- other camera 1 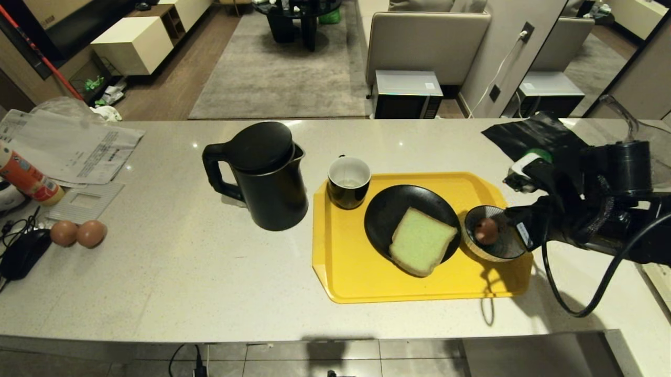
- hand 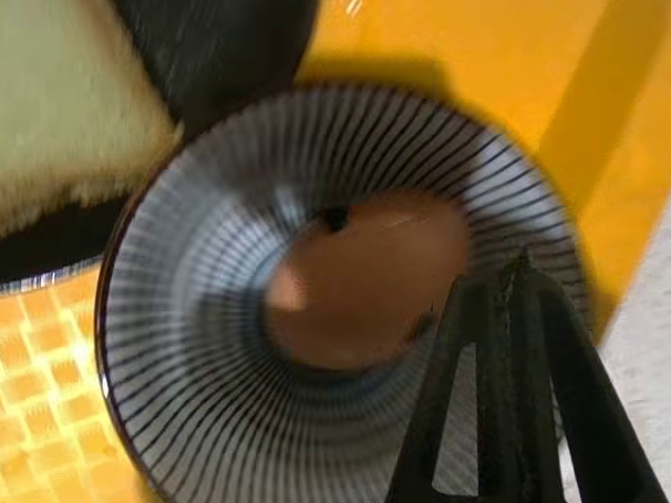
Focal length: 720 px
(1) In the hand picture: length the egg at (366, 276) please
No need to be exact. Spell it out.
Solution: Six centimetres
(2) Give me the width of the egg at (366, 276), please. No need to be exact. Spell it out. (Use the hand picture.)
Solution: Four centimetres
